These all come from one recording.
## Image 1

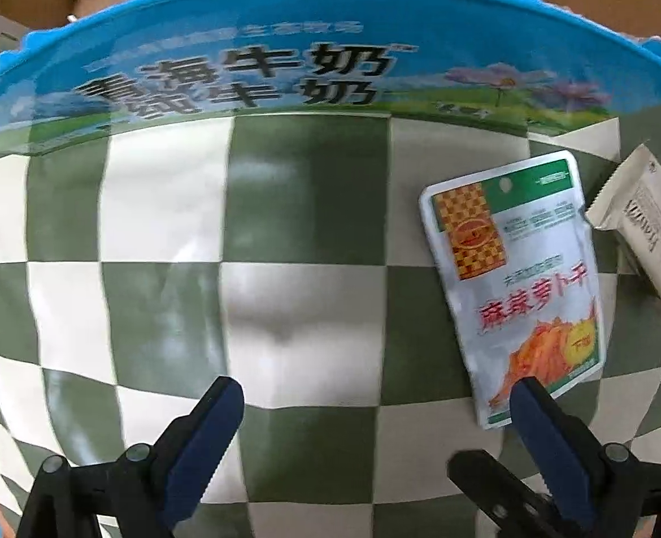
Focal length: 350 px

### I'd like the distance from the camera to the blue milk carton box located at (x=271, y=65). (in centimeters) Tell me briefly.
Around 10.0 cm.

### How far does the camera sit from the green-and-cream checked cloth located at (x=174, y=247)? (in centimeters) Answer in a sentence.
The depth is 16.6 cm.

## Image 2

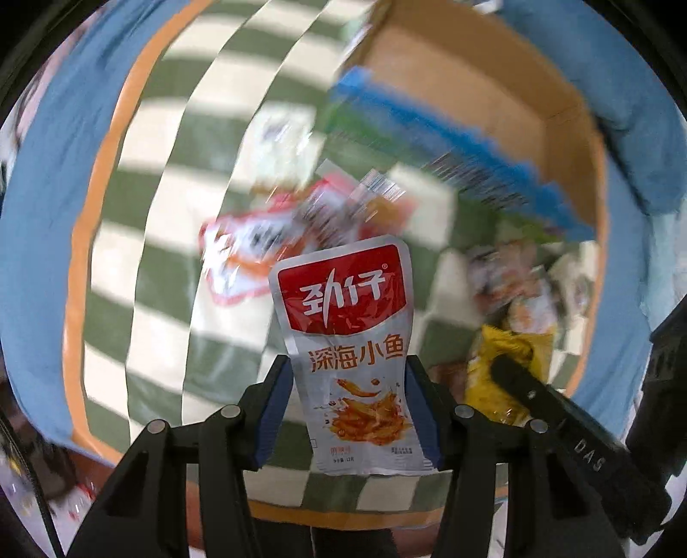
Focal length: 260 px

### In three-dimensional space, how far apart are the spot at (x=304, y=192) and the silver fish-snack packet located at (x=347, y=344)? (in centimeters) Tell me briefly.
Straight line: 15.9 cm.

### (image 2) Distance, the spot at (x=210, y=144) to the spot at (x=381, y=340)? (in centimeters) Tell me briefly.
Roughly 23.3 cm.

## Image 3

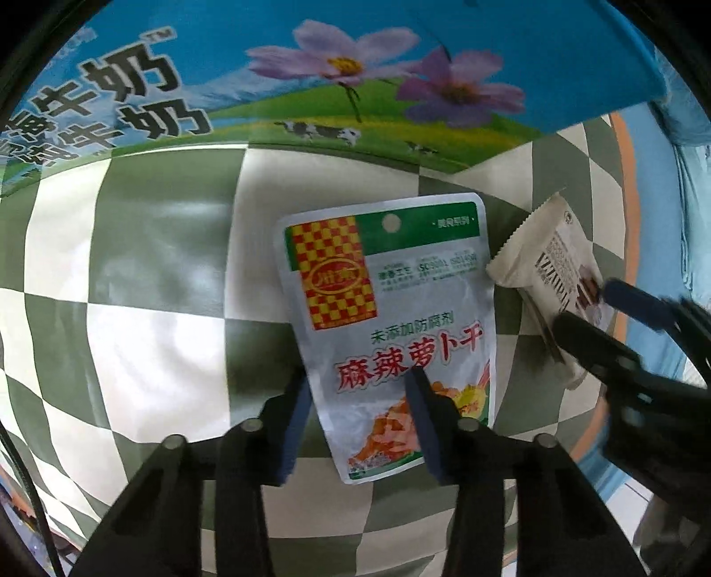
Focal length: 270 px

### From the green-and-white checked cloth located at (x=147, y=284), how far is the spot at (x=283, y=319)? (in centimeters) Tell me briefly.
About 6.8 cm.

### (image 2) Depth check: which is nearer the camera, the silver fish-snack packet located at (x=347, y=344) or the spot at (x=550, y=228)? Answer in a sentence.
Pretty sure it's the silver fish-snack packet located at (x=347, y=344).

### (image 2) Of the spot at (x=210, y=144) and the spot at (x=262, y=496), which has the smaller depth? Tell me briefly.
The spot at (x=210, y=144), I think.

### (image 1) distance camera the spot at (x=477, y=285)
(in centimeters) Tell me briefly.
Depth: 16.4 cm.

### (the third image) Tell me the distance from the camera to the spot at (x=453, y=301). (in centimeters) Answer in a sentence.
It's roughly 12.7 cm from the lens.

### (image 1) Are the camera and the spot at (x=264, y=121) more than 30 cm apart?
No.

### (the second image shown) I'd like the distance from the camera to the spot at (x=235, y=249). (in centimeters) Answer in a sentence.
I'd estimate 21.9 cm.

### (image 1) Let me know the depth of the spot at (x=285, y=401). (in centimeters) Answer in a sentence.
It's 17.4 cm away.

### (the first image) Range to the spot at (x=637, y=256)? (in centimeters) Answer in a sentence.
It's roughly 15.3 cm from the lens.

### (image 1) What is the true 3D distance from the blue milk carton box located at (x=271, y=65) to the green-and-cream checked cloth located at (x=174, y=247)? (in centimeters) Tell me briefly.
roughly 10.5 cm

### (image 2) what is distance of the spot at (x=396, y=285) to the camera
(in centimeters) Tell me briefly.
Depth: 11.4 cm.

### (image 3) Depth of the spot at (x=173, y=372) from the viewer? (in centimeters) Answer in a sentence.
The camera is 10.4 cm from the spot at (x=173, y=372).

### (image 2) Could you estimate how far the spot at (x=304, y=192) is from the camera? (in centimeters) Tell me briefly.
Maybe 22.5 cm.

